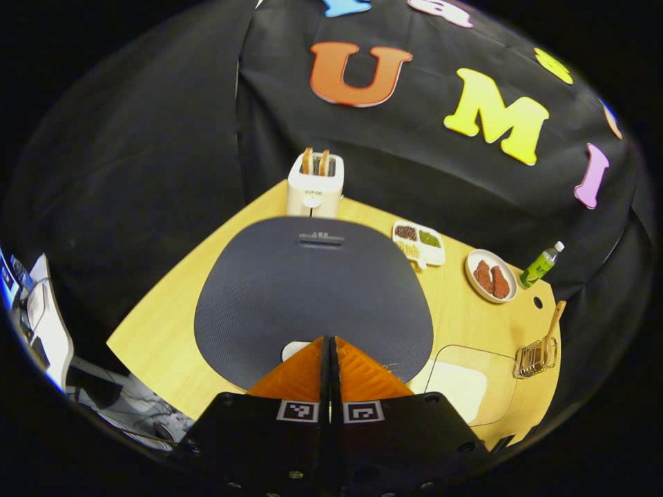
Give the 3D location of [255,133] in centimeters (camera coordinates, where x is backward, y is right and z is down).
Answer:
(-67.5, -28.3, -48.1)

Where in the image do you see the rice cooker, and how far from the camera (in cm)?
(310,290), 20.7 cm

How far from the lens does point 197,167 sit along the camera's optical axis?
0.624 meters

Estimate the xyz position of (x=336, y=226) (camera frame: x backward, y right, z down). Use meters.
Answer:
(-0.275, 0.006, -0.031)

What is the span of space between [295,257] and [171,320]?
0.281 m

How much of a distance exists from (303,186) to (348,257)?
0.718ft

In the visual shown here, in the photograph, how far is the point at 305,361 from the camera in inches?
4.46

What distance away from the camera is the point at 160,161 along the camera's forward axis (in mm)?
491

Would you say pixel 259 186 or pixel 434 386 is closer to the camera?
pixel 434 386

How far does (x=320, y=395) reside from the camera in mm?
79

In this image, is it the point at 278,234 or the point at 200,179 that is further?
the point at 200,179

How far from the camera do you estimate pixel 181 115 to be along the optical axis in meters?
0.443

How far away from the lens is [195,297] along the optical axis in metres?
0.338

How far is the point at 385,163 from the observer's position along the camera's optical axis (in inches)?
24.13

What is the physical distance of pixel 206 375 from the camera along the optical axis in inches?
9.36

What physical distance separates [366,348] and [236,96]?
88.5cm

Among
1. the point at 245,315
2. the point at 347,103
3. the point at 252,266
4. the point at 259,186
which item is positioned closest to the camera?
the point at 245,315

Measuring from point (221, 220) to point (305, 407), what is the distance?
94.0cm
